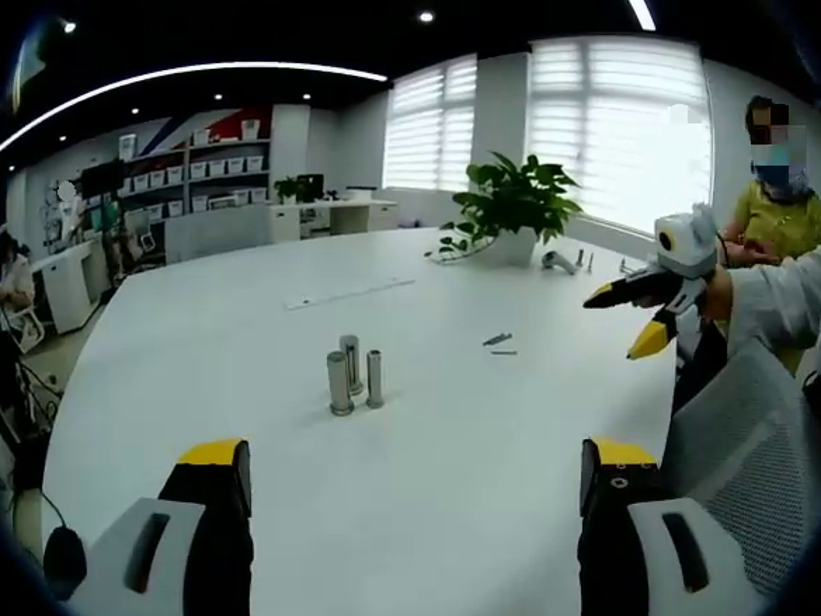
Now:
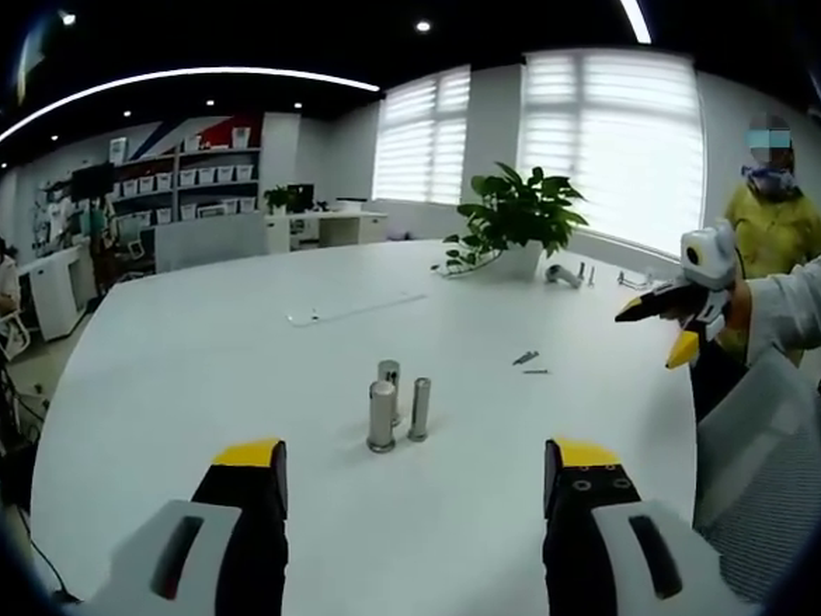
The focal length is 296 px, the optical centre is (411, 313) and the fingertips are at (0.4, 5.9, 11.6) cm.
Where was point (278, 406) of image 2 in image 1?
[266, 384]
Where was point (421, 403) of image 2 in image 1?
[374, 373]
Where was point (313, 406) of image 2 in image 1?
[291, 378]
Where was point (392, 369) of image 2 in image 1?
[350, 343]
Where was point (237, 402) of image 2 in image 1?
[230, 378]
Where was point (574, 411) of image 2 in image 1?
[535, 391]
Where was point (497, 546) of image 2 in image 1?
[427, 502]
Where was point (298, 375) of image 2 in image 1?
[283, 352]
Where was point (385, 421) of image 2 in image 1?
[342, 388]
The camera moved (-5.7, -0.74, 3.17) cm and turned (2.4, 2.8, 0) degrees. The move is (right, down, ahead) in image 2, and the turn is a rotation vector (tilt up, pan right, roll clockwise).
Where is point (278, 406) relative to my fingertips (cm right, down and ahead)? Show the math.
Match in image 1: (266, 384)
Lens distortion: too large to triangulate
Depth ≈ 27.2 cm
Right of the camera ≈ -13.6 cm
Down from the camera ≈ 9.5 cm
From the fingertips = (right, down, depth) − fingertips = (-13.6, 9.5, 27.2) − (0.4, 5.9, 11.6) = (-14.0, 3.6, 15.6) cm
Is that point where the fingertips would close? no
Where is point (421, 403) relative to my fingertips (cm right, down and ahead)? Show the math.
Match in image 1: (374, 373)
Lens distortion: small
Without the rotation = (374, 373) rotated by (-2.4, -2.8, 0) degrees = (359, 387)
Disparity in x = 359 − 421 = -62 px
Pixels from centre = 359 − 411 = -52 px
Depth = (focal length × move right − pixels from centre × move ahead) / disparity = (296 × (-5.7) − (-52) × 3.17) / (-62) = (-1687.2 − (-164.84)) / (-62) = -1522.36 / (-62) = 24.6 cm
Right of the camera ≈ 0.9 cm
Down from the camera ≈ 7.7 cm
From the fingertips = (right, down, depth) − fingertips = (0.9, 7.7, 24.6) − (0.4, 5.9, 11.6) = (0.5, 1.8, 13.0) cm
Is that point where the fingertips would close? no
